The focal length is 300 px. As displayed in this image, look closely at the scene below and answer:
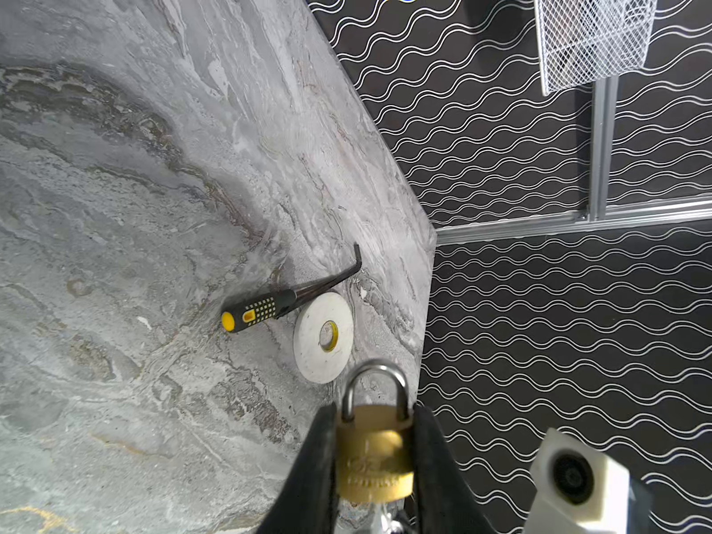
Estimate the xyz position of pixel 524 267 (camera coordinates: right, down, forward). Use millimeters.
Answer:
(437, -1, 742)

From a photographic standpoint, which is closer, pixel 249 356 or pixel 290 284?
pixel 249 356

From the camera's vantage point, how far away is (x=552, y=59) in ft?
1.115

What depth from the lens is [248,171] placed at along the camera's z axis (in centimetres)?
35.4

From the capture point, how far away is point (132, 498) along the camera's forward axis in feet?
0.855

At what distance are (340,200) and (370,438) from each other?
1.449ft

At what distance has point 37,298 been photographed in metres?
0.219

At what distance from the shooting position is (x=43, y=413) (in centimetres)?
22.2

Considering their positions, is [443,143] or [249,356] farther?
[443,143]

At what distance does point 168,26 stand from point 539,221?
819mm

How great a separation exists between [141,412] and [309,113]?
387mm

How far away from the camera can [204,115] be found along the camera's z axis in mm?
313

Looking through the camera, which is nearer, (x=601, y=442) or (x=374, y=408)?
(x=374, y=408)

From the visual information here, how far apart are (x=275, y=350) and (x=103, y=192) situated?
22.2cm

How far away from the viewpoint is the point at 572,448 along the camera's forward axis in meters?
0.147

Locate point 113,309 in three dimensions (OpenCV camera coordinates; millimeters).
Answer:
(-190, 31, 252)

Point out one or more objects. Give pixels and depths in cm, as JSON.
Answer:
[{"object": "brass padlock", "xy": [374, 455], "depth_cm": 7.6}]

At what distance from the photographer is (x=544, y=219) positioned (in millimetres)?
747
